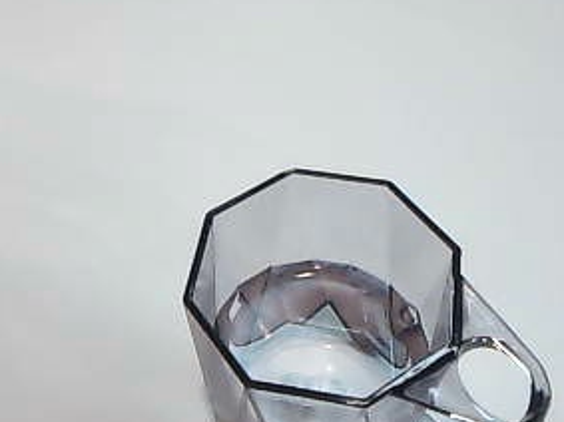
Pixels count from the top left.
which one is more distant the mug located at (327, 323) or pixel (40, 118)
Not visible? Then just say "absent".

pixel (40, 118)

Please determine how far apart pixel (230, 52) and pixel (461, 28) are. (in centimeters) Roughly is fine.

roughly 13 centimetres

